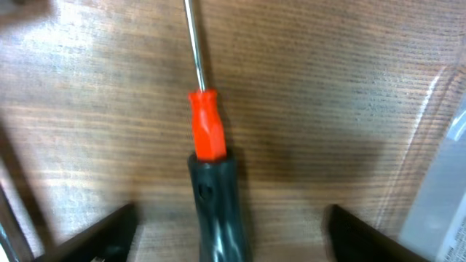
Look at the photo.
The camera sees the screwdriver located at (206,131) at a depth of 8.2 cm.
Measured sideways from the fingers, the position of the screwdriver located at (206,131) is 0.9 cm left.
